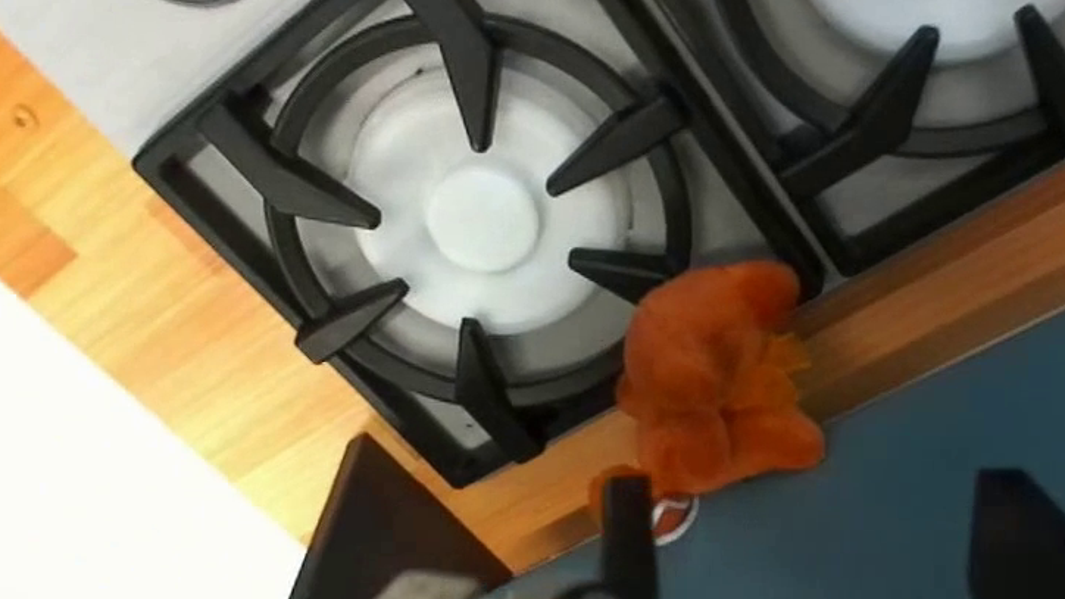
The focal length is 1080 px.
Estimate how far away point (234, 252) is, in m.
0.304
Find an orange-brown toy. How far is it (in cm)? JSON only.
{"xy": [714, 355], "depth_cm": 26.1}
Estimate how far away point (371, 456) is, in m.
0.361
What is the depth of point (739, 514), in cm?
28.3
